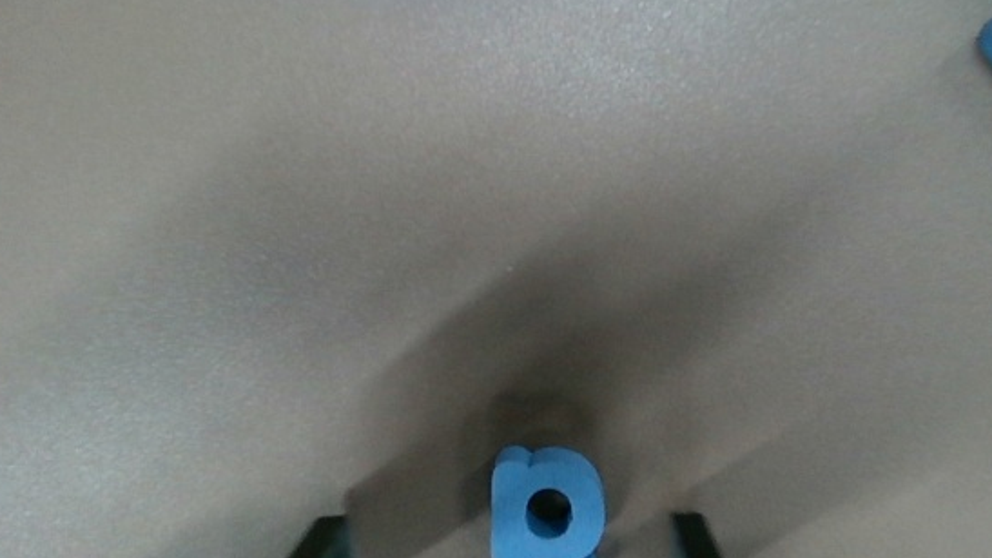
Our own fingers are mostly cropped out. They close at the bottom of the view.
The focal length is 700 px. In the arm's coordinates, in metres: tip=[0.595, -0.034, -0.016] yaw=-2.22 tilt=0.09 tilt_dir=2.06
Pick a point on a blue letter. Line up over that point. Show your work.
Blue letter: at (548, 520)
Going straight down, the gripper lands at: (511, 537)
Offset right in the image ≈ 0.010 m
Offset up in the image ≈ 0.016 m
Image right, in the arm's axes = (cos(yaw), sin(yaw)) = (cos(-2.22), sin(-2.22)) = (-0.605, -0.797)
Image up, in the arm's axes = (-sin(yaw), cos(yaw)) = (0.797, -0.605)
Move = offset right × image right + offset up × image up = 0.010 × (-0.605, -0.797) + 0.016 × (0.797, -0.605) = (0.007, -0.018) m
New position = tip + move = (0.595, -0.034) + (0.007, -0.018) = (0.602, -0.052) m
Length of the move = √(0.007² + (-0.018)²) = 0.019 m
Lined up already (within 0.02 m)? 0.019 < 0.02, so yes
